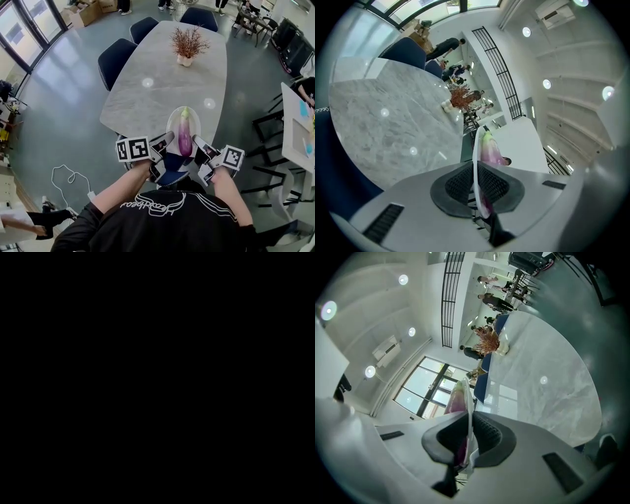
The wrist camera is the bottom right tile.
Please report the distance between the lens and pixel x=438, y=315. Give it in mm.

3399 mm

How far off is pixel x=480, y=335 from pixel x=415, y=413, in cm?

432.4 cm

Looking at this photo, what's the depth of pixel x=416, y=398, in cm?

333.4 cm

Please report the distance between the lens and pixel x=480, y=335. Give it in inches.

18.7 in

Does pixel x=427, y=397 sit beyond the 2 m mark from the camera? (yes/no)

yes

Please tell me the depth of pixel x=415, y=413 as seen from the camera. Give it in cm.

296.0 cm

